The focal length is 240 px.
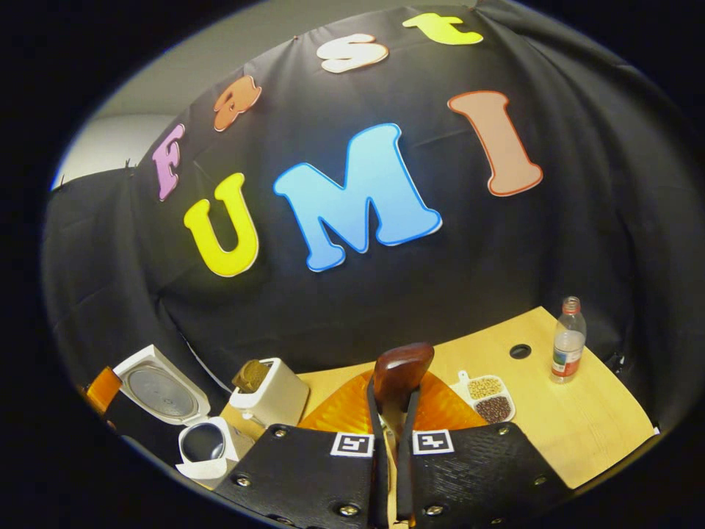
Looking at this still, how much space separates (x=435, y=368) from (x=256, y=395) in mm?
442

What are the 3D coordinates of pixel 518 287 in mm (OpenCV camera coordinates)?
(401, 64, 465)

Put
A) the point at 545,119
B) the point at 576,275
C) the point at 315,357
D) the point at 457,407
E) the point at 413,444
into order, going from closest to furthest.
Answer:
the point at 413,444 < the point at 457,407 < the point at 545,119 < the point at 576,275 < the point at 315,357

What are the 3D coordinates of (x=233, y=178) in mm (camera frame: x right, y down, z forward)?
(-348, -271, 567)

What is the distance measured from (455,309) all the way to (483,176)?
359 millimetres

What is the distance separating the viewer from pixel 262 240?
1.944ft

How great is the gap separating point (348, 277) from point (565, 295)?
23.23 inches

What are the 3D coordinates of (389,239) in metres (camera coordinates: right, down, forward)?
(0.079, -0.062, 0.501)

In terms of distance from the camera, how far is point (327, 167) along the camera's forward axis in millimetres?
493

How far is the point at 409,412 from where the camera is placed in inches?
3.26

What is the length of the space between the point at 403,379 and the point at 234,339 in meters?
0.81

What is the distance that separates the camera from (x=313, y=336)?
646 millimetres

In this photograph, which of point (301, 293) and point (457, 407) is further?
point (301, 293)

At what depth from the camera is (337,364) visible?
2.172ft

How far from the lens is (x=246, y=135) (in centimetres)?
52.2

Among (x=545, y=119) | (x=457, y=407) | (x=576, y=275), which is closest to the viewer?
(x=457, y=407)

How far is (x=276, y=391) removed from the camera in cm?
49.1

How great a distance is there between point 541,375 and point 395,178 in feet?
1.86

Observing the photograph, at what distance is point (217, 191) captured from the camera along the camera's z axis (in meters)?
0.59

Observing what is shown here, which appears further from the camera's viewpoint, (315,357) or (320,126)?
(315,357)

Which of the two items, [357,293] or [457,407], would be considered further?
[357,293]

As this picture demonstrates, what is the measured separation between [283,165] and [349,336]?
53.1 cm

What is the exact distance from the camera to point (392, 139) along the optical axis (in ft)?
1.42
